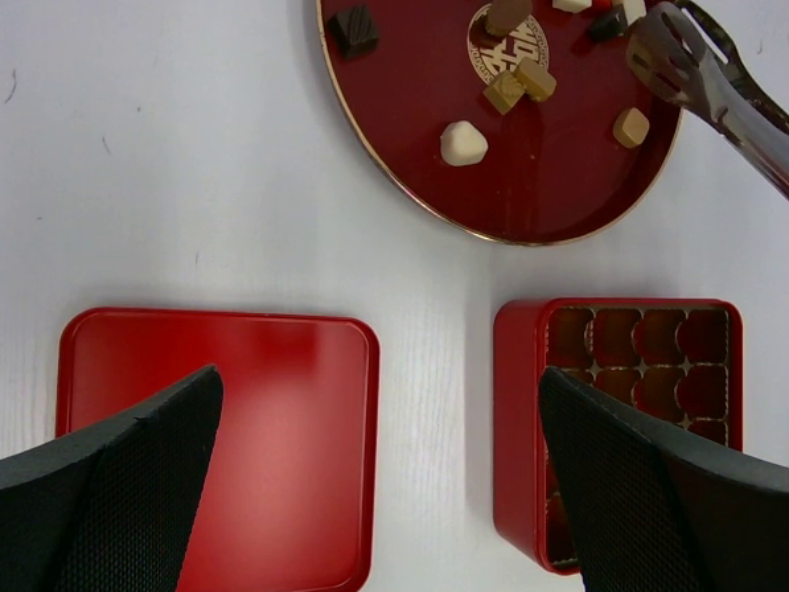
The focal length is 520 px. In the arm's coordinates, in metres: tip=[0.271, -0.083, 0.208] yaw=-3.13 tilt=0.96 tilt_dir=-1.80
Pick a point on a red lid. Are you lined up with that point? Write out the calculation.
Red lid: at (282, 530)
Going straight down, the gripper lands at: (283, 356)
Error right in the image ≈ 0.002 m
Error up in the image ≈ -0.111 m
Image right, in the arm's axes = (cos(yaw), sin(yaw)) = (cos(-3.13), sin(-3.13)) = (-1.000, -0.012)
Image up, in the arm's axes = (-sin(yaw), cos(yaw)) = (0.012, -1.000)
Move = error right · image right + error up · image up = 0.002 · (-1.000, -0.012) + (-0.111) · (0.012, -1.000) = (-0.003, 0.111) m
Goal = tip + move = (0.271, -0.083) + (-0.003, 0.111) = (0.268, 0.028) m
Distance to move = √((-0.003)² + 0.111²) = 0.111 m
Lined up (within 0.02 m)? 0.111 ≥ 0.02, so no
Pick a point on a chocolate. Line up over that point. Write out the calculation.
Chocolate: at (353, 28)
Going straight down, the gripper lands at: (283, 356)
Error right in the image ≈ 0.038 m
Error up in the image ≈ 0.209 m
Image right, in the arm's axes = (cos(yaw), sin(yaw)) = (cos(-3.13), sin(-3.13)) = (-1.000, -0.012)
Image up, in the arm's axes = (-sin(yaw), cos(yaw)) = (0.012, -1.000)
Move = error right · image right + error up · image up = 0.038 · (-1.000, -0.012) + 0.209 · (0.012, -1.000) = (-0.035, -0.209) m
Goal = tip + move = (0.271, -0.083) + (-0.035, -0.209) = (0.236, -0.292) m
Distance to move = √((-0.035)² + (-0.209)²) = 0.212 m
Lined up already (within 0.02 m)? 0.212 ≥ 0.02, so no
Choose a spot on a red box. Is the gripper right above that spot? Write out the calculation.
Red box: at (664, 356)
Going straight down, the gripper lands at: (283, 356)
Error right in the image ≈ 0.272 m
Error up in the image ≈ -0.001 m
Image right, in the arm's axes = (cos(yaw), sin(yaw)) = (cos(-3.13), sin(-3.13)) = (-1.000, -0.012)
Image up, in the arm's axes = (-sin(yaw), cos(yaw)) = (0.012, -1.000)
Move = error right · image right + error up · image up = 0.272 · (-1.000, -0.012) + (-0.001) · (0.012, -1.000) = (-0.272, -0.002) m
Goal = tip + move = (0.271, -0.083) + (-0.272, -0.002) = (-0.001, -0.085) m
Distance to move = √((-0.272)² + (-0.002)²) = 0.272 m
Lined up (within 0.02 m)? 0.272 ≥ 0.02, so no
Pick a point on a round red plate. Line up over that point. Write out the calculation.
Round red plate: at (555, 180)
Going straight down, the gripper lands at: (283, 356)
Error right in the image ≈ 0.204 m
Error up in the image ≈ 0.133 m
Image right, in the arm's axes = (cos(yaw), sin(yaw)) = (cos(-3.13), sin(-3.13)) = (-1.000, -0.012)
Image up, in the arm's axes = (-sin(yaw), cos(yaw)) = (0.012, -1.000)
Move = error right · image right + error up · image up = 0.204 · (-1.000, -0.012) + 0.133 · (0.012, -1.000) = (-0.202, -0.135) m
Goal = tip + move = (0.271, -0.083) + (-0.202, -0.135) = (0.069, -0.218) m
Distance to move = √((-0.202)² + (-0.135)²) = 0.243 m
Lined up already (within 0.02 m)? 0.243 ≥ 0.02, so no
